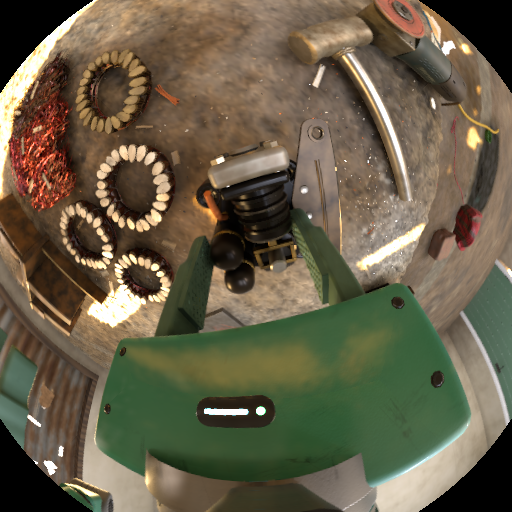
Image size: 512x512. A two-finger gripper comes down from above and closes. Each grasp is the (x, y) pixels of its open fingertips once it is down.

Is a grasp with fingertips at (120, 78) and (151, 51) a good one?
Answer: Yes

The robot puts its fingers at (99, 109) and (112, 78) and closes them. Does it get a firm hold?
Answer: No

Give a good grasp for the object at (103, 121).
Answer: [[100, 136], [110, 104]]

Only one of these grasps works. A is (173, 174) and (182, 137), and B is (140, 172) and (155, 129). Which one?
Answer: B

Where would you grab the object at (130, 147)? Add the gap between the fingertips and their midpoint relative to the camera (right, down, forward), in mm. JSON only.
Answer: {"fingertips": [[120, 142], [130, 168]], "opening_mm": 42, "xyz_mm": [-172, -132, 170]}

